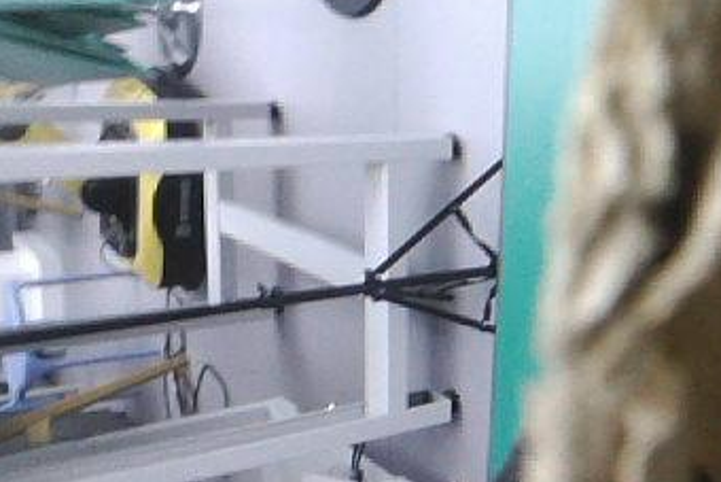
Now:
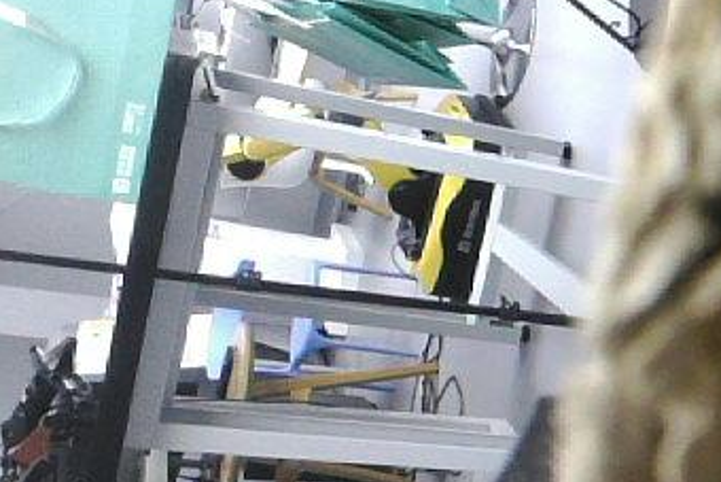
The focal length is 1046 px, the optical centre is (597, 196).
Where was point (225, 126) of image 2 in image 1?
out of view
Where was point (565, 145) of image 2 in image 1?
[271, 105]
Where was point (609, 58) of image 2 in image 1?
[296, 7]
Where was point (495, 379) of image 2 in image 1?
[255, 355]
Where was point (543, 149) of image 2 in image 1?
[249, 114]
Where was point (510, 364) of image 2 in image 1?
[268, 337]
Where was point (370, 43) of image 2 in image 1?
[23, 49]
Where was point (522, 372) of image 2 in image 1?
[285, 342]
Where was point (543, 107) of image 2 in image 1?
[233, 68]
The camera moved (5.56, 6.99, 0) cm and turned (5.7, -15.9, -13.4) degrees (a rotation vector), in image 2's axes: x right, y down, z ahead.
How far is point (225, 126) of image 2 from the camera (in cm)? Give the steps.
Match in image 1: out of view, so can't triangulate
Depth by eye ≈ 157.5 cm
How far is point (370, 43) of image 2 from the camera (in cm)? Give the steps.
Match in image 1: (23, 49)
Lens distortion: small
Corrected for the turn = (23, 49) rotated by (-5.7, 15.9, 13.4) degrees = (392, 80)
Disparity in y = 80 - 43 = 37 px
Pixels from centre = 80 - 196 = -116 px
Depth = (focal length × move down - pixels from centre × move ahead) / disparity = (1046 × 6.99 - (-116) × 0) / 37 = (7311.54 - 0) / 37 = 7311.54 / 37 = 197.6 cm
